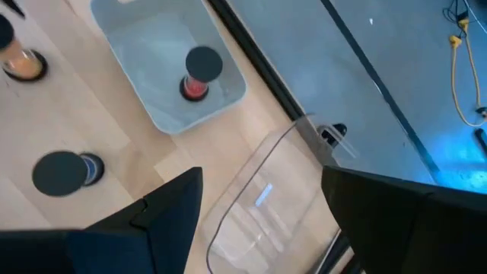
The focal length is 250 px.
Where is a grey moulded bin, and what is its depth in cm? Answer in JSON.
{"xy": [154, 29], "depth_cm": 39.0}
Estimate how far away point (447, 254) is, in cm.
5.0
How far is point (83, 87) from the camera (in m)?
0.347
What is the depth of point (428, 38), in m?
2.031
